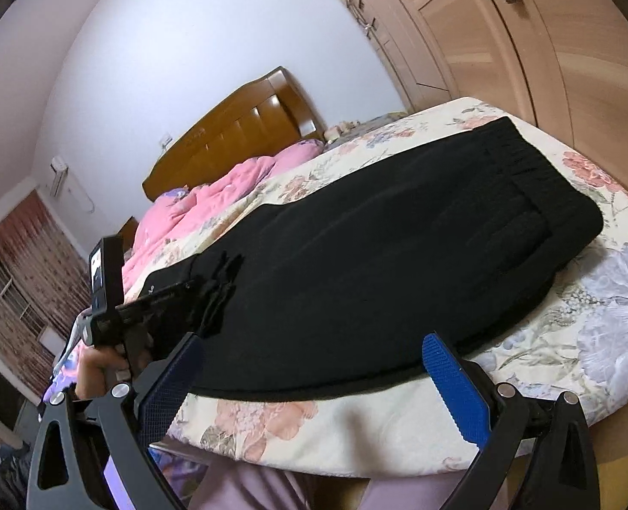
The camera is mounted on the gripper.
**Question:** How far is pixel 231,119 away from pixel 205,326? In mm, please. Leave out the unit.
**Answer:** 1899

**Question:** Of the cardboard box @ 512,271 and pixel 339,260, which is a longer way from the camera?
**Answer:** Not in frame.

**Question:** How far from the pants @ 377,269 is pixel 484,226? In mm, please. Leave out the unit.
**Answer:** 84

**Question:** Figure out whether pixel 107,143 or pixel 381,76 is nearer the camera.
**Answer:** pixel 381,76

